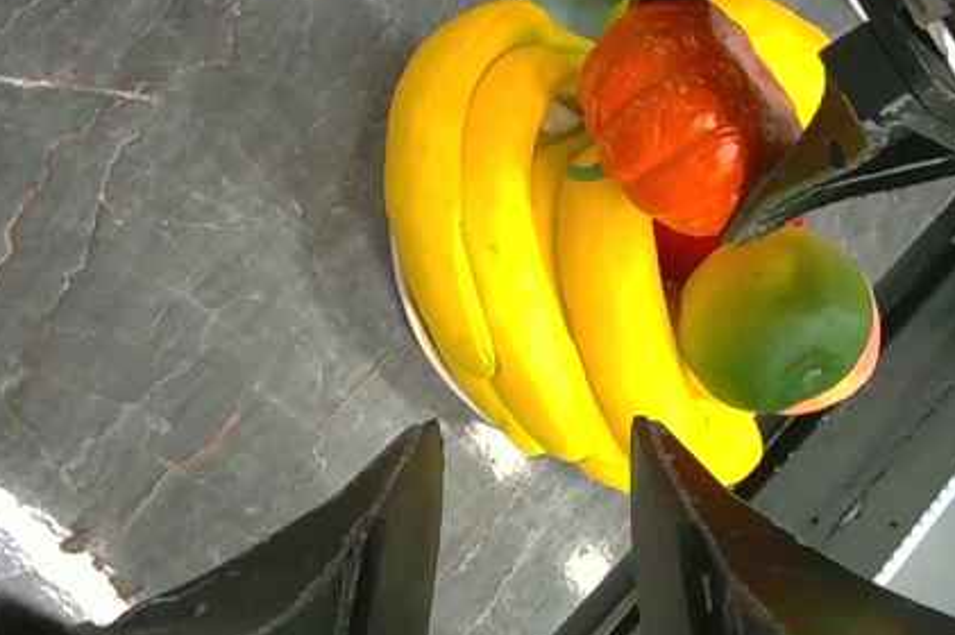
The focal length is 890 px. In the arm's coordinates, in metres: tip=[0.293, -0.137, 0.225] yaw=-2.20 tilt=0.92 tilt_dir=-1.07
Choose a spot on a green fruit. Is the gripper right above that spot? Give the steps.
Green fruit: pixel (781, 314)
Spot straight below the gripper: (259, 344)
Gap right in the image ~ 0.159 m
Gap up in the image ~ 0.012 m
Image right, in the arm's axes = (cos(yaw), sin(yaw)) = (cos(-2.20), sin(-2.20)) = (-0.589, -0.808)
Image up, in the arm's axes = (-sin(yaw), cos(yaw)) = (0.808, -0.589)
Move = gap right * image right + gap up * image up = 0.159 * (-0.589, -0.808) + 0.012 * (0.808, -0.589) = (-0.084, -0.136) m
Target = tip + move = (0.293, -0.137) + (-0.084, -0.136) = (0.209, -0.273) m
Length of the move = sqrt((-0.084)**2 + (-0.136)**2) = 0.160 m
Lined up (within 0.02 m)? 0.160 >= 0.02, so no
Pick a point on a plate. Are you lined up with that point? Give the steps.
Plate: pixel (579, 7)
Spot straight below the gripper: (259, 344)
Gap right in the image ~ 0.134 m
Gap up in the image ~ 0.140 m
Image right, in the arm's axes = (cos(yaw), sin(yaw)) = (cos(-2.20), sin(-2.20)) = (-0.589, -0.808)
Image up, in the arm's axes = (-sin(yaw), cos(yaw)) = (0.808, -0.589)
Move = gap right * image right + gap up * image up = 0.134 * (-0.589, -0.808) + 0.140 * (0.808, -0.589) = (0.034, -0.191) m
Target = tip + move = (0.293, -0.137) + (0.034, -0.191) = (0.327, -0.328) m
Length of the move = sqrt(0.034**2 + (-0.191)**2) = 0.194 m
Lined up (within 0.02 m)? 0.194 >= 0.02, so no
